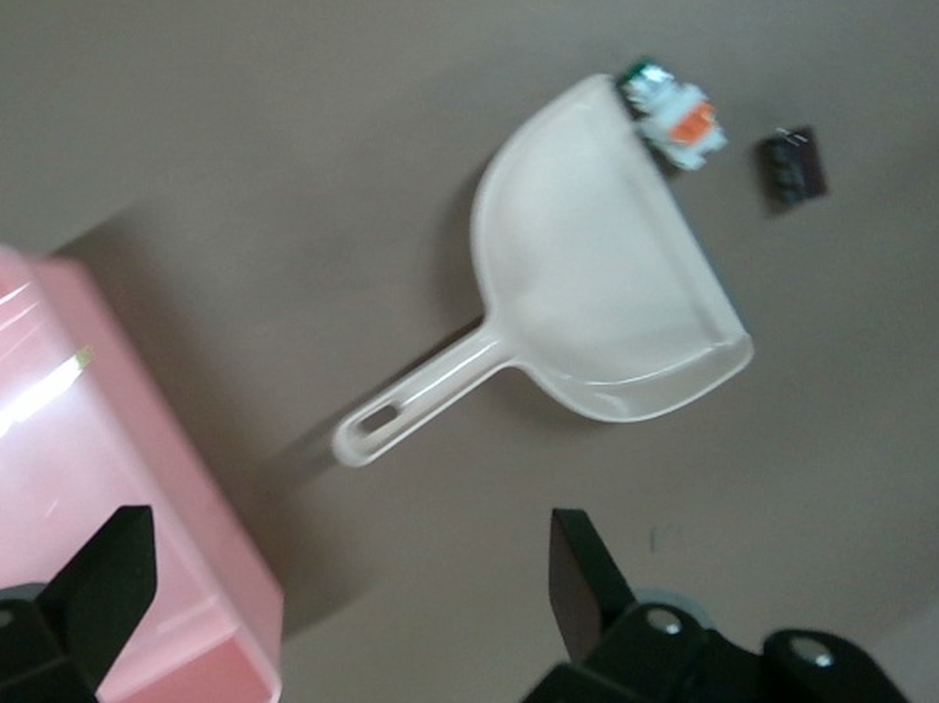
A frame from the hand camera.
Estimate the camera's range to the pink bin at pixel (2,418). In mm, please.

It's about 480 millimeters away.

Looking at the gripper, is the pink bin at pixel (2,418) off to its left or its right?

Left, judging by the image.

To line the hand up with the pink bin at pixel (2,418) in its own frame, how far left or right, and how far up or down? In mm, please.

Move the gripper 273 millimeters left and 54 millimeters down.

